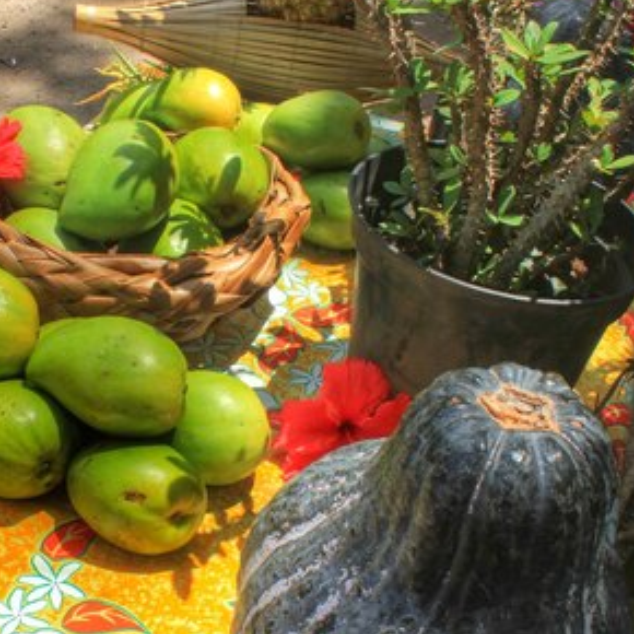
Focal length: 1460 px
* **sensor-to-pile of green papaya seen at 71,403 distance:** 1097 mm
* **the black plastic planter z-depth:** 1050 mm
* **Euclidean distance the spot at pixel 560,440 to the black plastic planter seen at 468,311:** 244 mm
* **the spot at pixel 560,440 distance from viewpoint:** 819 mm
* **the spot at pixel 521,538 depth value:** 815 mm
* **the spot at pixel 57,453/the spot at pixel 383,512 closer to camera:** The spot at pixel 383,512
